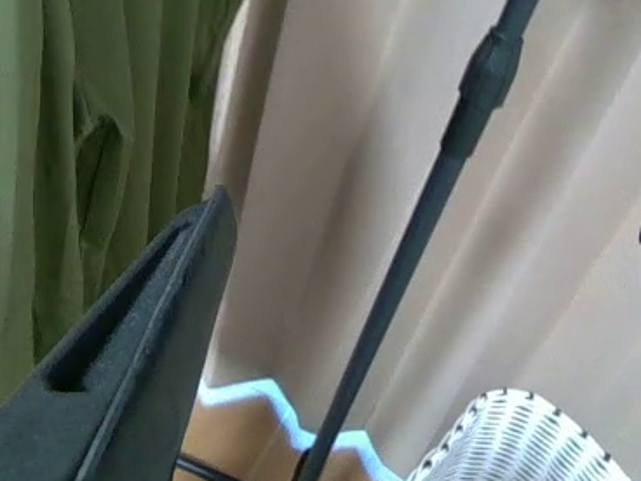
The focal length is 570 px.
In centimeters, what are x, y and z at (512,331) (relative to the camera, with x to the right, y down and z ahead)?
(26.4, 12.6, 74.6)

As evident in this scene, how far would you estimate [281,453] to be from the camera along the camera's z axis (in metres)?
0.97

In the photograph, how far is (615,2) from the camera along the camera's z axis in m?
0.49

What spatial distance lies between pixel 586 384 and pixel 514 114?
0.41m

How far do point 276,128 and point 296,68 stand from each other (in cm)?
8.7

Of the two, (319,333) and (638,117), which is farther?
(319,333)

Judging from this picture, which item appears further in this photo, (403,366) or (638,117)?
(403,366)

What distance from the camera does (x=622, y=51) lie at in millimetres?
510

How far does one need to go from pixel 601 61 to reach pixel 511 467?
0.44 metres

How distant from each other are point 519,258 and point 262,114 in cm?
36.8

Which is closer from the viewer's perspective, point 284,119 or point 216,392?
point 284,119

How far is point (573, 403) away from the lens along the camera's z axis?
2.525ft

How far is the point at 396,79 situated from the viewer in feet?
1.97

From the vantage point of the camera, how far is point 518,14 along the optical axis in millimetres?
345

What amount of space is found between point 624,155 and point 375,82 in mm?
278

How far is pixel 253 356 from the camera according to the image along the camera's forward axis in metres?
1.01

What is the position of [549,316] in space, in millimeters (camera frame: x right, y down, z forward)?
(302, 100, 711)

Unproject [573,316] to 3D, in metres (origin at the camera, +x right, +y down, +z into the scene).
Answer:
(0.329, 0.099, 0.696)

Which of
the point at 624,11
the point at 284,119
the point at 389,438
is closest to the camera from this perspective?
the point at 624,11

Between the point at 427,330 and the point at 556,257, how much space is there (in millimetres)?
229

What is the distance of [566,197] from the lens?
61.3 cm

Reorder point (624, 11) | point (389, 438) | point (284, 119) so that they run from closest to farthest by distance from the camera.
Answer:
point (624, 11) < point (284, 119) < point (389, 438)

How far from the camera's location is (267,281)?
89.9 centimetres
